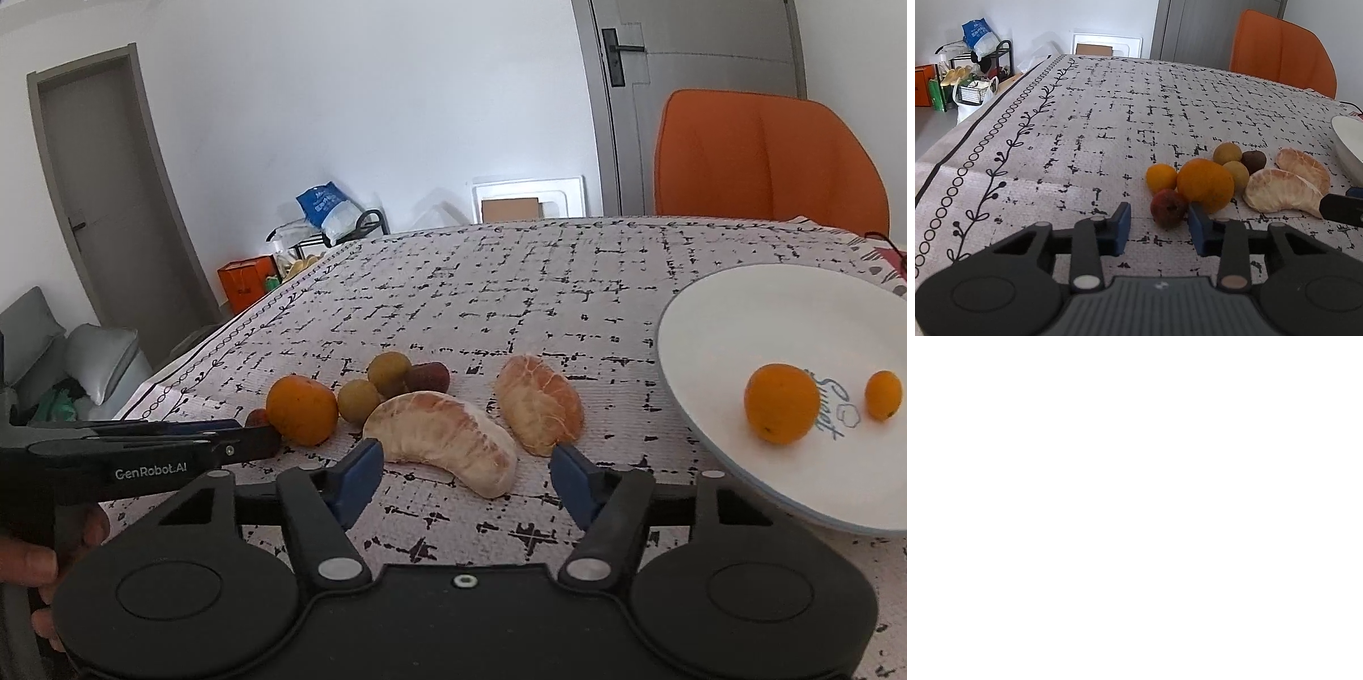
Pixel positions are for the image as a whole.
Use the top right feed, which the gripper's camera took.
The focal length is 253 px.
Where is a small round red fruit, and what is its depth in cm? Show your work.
Position in the image: (1168, 208)
Edge pixels: (1153, 197), (1182, 220)
Size in the image = √((1182 - 1153)² + (220 - 197)²) = 37 px
Physical size ≈ 2.5 cm
Depth = focal length × physical size / size in the image = 253 × 2.5 / 37 = 17.1 cm
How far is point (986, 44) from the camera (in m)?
1.253
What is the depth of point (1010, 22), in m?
1.359
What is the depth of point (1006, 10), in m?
1.301
